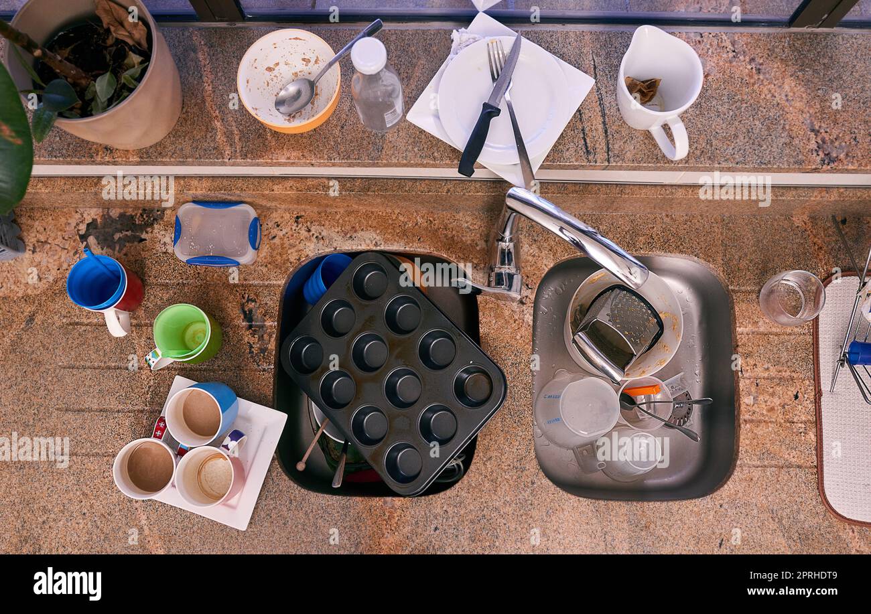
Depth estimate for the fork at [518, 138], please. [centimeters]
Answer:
approximately 90.0 cm
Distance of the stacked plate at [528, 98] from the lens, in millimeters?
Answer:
approximately 937 mm
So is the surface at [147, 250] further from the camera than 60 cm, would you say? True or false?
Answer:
true
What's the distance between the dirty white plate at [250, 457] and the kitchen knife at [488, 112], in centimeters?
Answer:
approximately 65.8 cm
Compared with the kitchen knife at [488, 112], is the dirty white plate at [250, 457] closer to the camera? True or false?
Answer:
false
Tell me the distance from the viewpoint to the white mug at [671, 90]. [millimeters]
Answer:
approximately 918 mm
